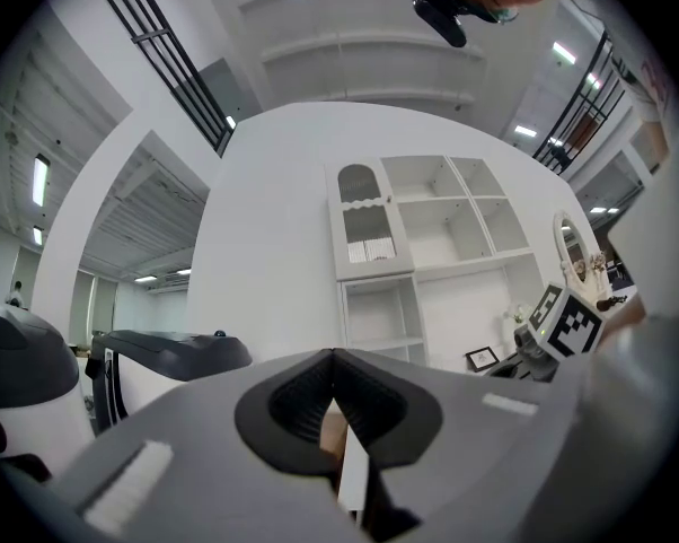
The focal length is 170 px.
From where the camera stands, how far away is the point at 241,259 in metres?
0.994

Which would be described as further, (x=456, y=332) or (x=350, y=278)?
(x=456, y=332)

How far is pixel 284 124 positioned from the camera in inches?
56.69

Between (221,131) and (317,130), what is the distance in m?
1.439

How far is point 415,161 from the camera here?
83.2 cm

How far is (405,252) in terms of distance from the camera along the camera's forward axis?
625 mm

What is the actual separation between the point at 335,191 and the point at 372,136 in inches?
37.08

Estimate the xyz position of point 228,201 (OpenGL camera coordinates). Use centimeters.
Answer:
(-90.7, 57.2, -118.2)

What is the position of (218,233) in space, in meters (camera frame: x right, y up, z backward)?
(-0.911, 0.287, -1.100)

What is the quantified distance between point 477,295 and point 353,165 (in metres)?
0.958

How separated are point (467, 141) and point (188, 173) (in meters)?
2.512

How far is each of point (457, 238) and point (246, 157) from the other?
1.889 meters

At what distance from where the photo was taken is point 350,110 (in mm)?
1396

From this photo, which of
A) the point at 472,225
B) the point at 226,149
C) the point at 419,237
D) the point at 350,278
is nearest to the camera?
the point at 350,278

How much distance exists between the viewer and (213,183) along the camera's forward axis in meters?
1.314

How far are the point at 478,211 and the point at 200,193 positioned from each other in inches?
86.37

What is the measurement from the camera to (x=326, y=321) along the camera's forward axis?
2.692 feet

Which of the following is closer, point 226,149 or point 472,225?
point 472,225

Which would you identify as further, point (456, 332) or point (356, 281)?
point (456, 332)

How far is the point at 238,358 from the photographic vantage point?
1.765 ft

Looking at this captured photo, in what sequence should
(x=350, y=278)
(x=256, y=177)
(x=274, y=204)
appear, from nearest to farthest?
(x=350, y=278) → (x=274, y=204) → (x=256, y=177)

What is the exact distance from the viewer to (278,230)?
101.0 centimetres

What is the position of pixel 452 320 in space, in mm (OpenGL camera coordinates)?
(582, -251, -771)
